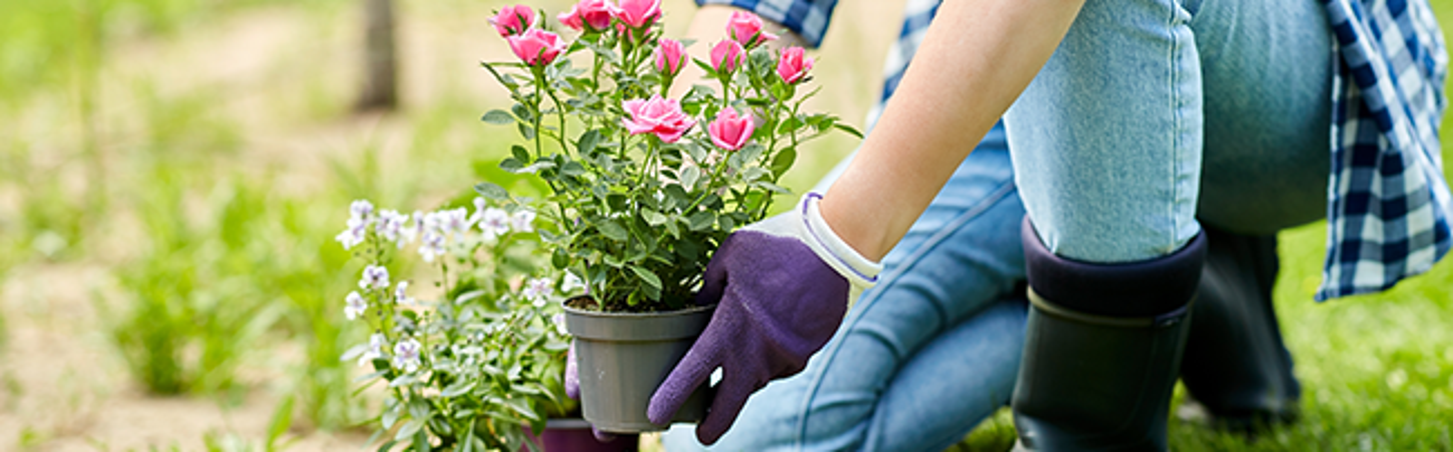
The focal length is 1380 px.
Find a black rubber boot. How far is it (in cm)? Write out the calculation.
Position in the image: (1239, 339)
Edge pixels: (1232, 233), (1246, 430)
Size in pixels = sqrt((1246 - 1232)^2 + (430 - 233)^2) = 197 px
Physical size: about 19.2 cm
Distance from the camera = focal length * physical size / size in pixels = 1380 * 19.2 / 197 = 134.5 cm
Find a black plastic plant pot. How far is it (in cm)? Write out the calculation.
Position in the image: (633, 363)
Edge pixels: (582, 388), (714, 309)
Size in pixels = sqrt((714 - 582)^2 + (388 - 309)^2) = 154 px
Physical size: about 10.1 cm
Distance from the camera = focal length * physical size / size in pixels = 1380 * 10.1 / 154 = 90.5 cm
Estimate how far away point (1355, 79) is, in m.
1.034
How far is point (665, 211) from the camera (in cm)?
89.8
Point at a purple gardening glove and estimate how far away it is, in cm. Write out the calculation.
Position in the image: (765, 312)
Edge pixels: (665, 421), (830, 229)
Size in pixels = sqrt((830 - 665)^2 + (421 - 229)^2) = 253 px
Physical size: about 15.9 cm
Distance from the camera = focal length * physical size / size in pixels = 1380 * 15.9 / 253 = 86.7 cm
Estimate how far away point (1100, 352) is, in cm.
102.2
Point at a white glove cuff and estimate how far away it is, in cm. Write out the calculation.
Position in the image: (834, 247)
Edge pixels: (799, 204), (870, 287)
Size in pixels = sqrt((870 - 799)^2 + (287 - 204)^2) = 109 px
Physical size: about 6.8 cm
Distance from the camera = focal length * physical size / size in pixels = 1380 * 6.8 / 109 = 86.1 cm
